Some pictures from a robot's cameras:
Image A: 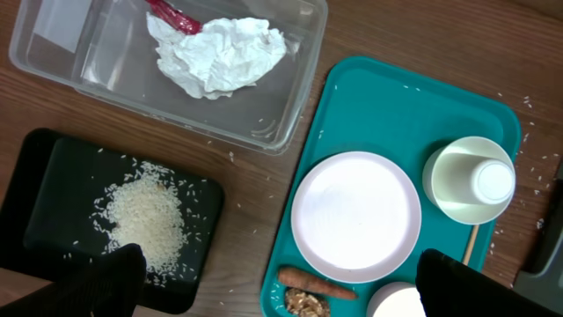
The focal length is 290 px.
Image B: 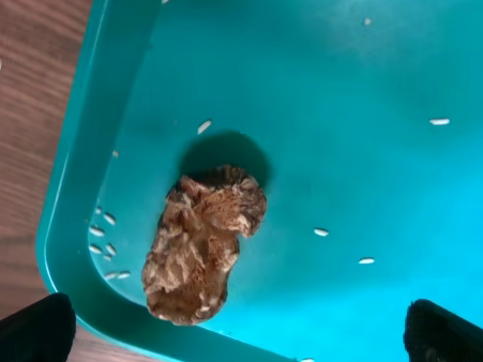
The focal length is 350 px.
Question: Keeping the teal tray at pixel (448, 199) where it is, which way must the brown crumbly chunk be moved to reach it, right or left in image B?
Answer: right

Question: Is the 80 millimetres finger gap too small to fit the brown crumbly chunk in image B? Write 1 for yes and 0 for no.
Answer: 0

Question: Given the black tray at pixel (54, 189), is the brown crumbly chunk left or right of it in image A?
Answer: right

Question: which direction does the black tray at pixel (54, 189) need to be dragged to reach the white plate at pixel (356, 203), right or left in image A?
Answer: right

